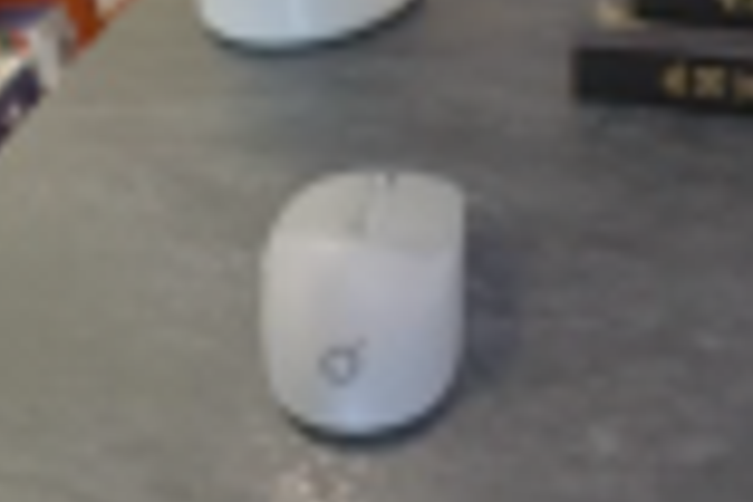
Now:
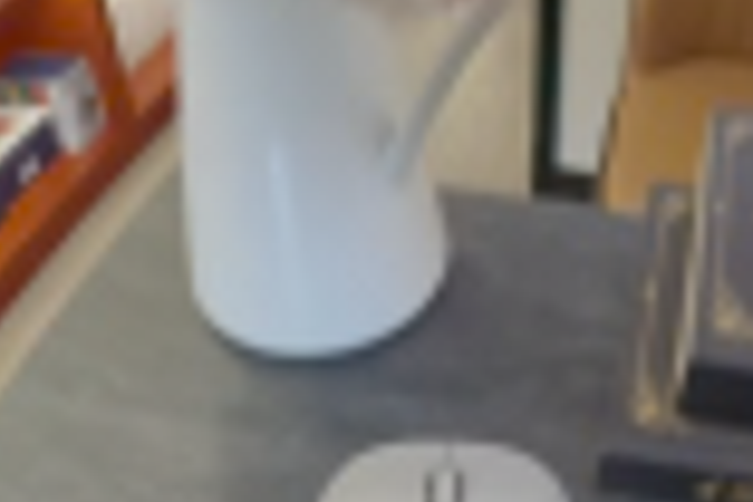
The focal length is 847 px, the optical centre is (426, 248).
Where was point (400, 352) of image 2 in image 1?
[389, 33]
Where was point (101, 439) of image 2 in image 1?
[123, 127]
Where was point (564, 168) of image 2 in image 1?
hidden
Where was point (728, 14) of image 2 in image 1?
out of view
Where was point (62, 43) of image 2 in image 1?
out of view
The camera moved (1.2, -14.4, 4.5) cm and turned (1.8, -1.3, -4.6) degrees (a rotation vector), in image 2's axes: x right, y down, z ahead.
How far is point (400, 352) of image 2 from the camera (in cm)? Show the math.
Match in image 1: (389, 33)
Lens distortion: small
Without the rotation = (389, 33) rotated by (-1.8, 1.3, 4.6) degrees = (425, 60)
Shift in y = 60 - 352 = -292 px
Pixels from centre = 60 - 248 = -188 px
Depth = (focal length * move down - pixels from centre * move ahead) / shift = (847 * (-14.4) - (-188) * 4.5) / (-292) = (-12196.8 - (-846)) / (-292) = -11350.8 / (-292) = 38.9 cm
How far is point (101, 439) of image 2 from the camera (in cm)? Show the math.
Match in image 1: (123, 127)
Lens distortion: too large to triangulate
Depth by eye: about 35.3 cm
